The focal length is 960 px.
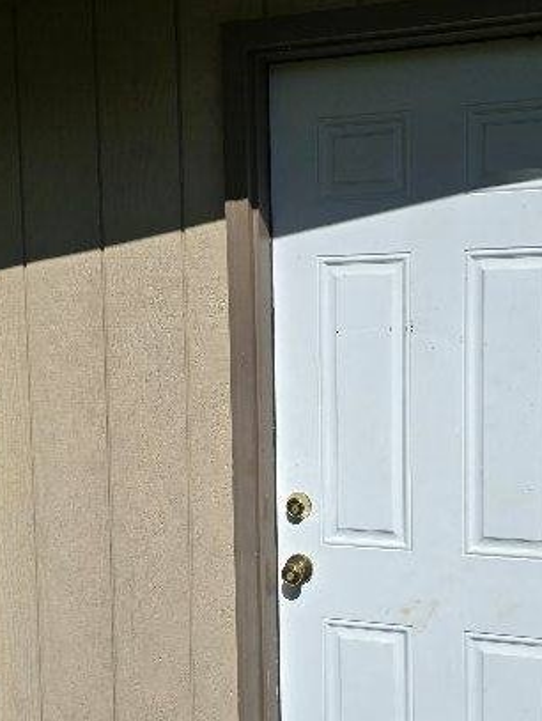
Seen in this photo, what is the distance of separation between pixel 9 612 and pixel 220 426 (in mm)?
812

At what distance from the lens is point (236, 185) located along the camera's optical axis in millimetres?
2269

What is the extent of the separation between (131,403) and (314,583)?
2.08 feet

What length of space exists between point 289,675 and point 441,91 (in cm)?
143

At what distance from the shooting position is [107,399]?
8.00ft

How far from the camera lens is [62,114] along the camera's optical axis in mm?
2485

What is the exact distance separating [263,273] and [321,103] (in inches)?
16.3

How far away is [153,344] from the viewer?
7.84 feet

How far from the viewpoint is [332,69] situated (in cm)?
228

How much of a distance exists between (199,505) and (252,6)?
117 cm

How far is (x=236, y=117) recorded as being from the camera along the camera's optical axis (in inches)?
89.7

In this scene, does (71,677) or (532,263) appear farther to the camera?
(71,677)

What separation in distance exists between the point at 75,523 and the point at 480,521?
3.39ft

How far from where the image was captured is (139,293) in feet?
7.88

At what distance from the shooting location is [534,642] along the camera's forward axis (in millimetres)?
2122

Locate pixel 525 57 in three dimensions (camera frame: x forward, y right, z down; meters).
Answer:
(2.11, 0.55, -0.65)

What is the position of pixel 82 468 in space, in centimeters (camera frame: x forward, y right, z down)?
(247, -48, 28)

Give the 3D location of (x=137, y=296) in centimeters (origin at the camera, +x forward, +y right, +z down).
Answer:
(240, -33, -15)

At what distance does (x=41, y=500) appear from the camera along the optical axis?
8.26ft
